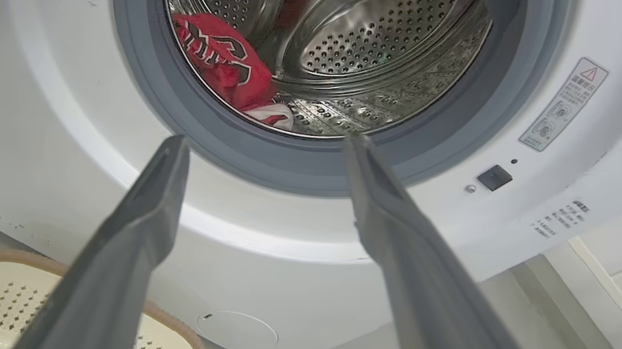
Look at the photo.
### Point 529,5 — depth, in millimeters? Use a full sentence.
From the viewpoint of this photo, point 529,5 is 273 millimeters away.

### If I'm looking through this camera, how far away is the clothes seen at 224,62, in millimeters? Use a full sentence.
From the lens, the clothes seen at 224,62 is about 454 millimeters away.

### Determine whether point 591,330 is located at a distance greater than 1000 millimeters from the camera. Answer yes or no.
yes

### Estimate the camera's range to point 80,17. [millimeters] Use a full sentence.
Relative to the camera, point 80,17 sits at a depth of 300 millimeters.

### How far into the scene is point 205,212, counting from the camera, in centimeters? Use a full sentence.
Point 205,212 has a depth from the camera of 43.6 centimeters.

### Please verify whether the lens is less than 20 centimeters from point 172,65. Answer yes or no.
no

